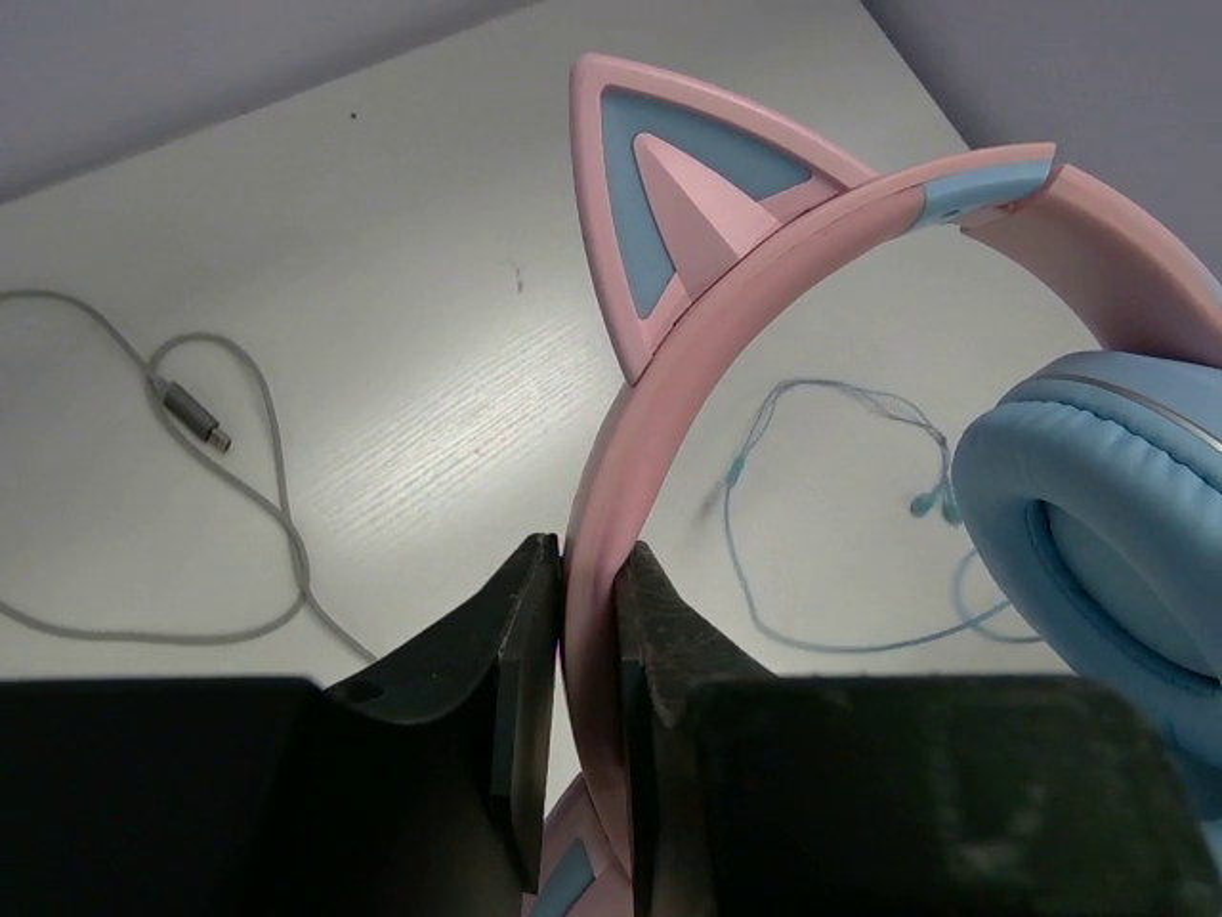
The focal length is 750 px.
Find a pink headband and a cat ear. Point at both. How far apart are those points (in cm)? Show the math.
Pink headband: pixel (745, 253), depth ≈ 12.2 cm
Cat ear: pixel (690, 172), depth ≈ 12.0 cm
Offset across the image ≈ 1.6 cm
Depth offset = 12.2 − 12.0 = 0.2 cm
Total distance = √(offset across the image² + depth offset²) = √(1.6² + 0.2²) = 1.6 cm
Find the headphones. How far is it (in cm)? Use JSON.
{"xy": [718, 209], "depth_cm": 12.1}
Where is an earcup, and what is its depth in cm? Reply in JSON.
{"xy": [1089, 478], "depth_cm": 12.4}
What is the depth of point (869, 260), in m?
0.619
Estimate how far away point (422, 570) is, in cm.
45.4
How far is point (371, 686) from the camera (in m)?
0.075
